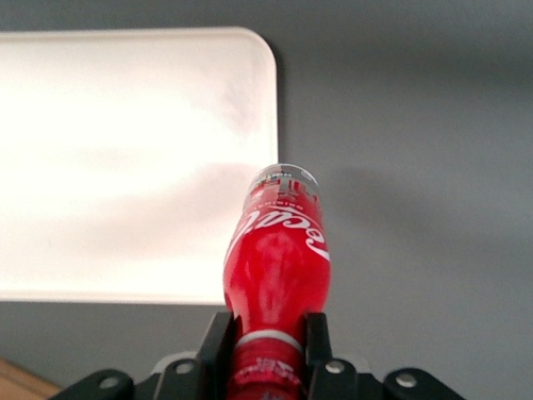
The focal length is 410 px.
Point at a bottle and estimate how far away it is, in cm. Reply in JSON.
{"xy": [277, 268], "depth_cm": 16.9}
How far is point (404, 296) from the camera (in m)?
0.428
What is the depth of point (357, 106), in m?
0.382
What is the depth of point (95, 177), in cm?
40.8
